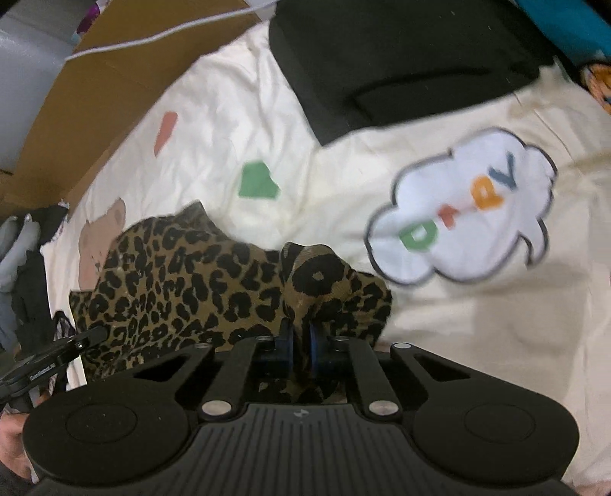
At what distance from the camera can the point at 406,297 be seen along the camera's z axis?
19.2cm

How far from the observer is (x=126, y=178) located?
40.7 cm

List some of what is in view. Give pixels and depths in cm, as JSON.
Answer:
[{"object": "black folded garment", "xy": [401, 57], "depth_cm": 18.8}]

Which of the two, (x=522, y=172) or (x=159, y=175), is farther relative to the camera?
(x=159, y=175)

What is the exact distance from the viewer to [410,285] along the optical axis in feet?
0.621

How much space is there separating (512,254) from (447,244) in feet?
0.155

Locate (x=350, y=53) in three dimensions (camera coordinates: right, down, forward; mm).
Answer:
(44, -187, 208)

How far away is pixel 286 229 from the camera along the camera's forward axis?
23.8 centimetres

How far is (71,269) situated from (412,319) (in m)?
0.674

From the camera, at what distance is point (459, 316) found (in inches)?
7.00

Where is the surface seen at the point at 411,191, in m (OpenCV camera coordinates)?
(0.081, -0.049, 0.198)

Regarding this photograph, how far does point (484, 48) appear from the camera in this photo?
0.514ft

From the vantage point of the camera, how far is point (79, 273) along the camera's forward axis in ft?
1.505

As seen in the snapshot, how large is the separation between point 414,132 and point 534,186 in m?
0.108

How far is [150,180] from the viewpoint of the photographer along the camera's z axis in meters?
0.365

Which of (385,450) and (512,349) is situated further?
(512,349)

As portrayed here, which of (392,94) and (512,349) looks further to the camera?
(392,94)

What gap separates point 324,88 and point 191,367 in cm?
24.4
